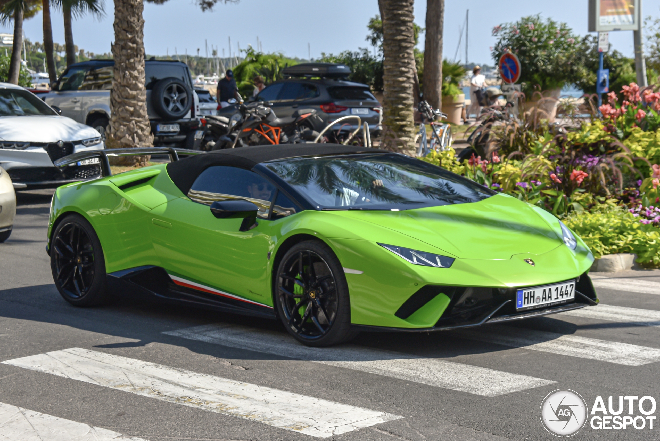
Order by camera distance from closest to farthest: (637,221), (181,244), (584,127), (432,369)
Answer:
(432,369)
(181,244)
(637,221)
(584,127)

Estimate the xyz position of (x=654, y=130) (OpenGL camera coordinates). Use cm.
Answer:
(397, 109, -973)

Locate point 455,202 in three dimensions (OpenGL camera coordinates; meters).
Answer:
(0.90, 0.13, -5.66)

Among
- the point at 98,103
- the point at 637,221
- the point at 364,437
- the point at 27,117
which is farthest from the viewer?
the point at 98,103

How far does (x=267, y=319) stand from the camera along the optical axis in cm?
584

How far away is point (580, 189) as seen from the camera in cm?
925

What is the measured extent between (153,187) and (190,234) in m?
0.78

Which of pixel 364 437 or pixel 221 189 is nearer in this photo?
pixel 364 437

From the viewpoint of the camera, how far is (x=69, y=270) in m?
6.67

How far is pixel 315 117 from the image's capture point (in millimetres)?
15453

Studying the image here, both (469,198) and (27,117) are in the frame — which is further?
(27,117)

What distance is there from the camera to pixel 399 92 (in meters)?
12.8

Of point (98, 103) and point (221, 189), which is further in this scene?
point (98, 103)

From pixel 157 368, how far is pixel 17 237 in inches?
241

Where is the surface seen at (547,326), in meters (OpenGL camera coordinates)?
(1.52, -0.74, -5.54)

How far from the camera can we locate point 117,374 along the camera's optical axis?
4660 mm

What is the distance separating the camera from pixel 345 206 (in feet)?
17.2

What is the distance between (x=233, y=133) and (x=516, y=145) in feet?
20.1

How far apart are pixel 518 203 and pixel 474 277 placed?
1446mm

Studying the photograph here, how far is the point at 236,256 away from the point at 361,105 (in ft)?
40.7

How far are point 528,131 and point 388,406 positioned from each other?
7.08 m

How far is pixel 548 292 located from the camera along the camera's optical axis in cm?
485

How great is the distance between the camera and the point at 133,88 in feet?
51.5
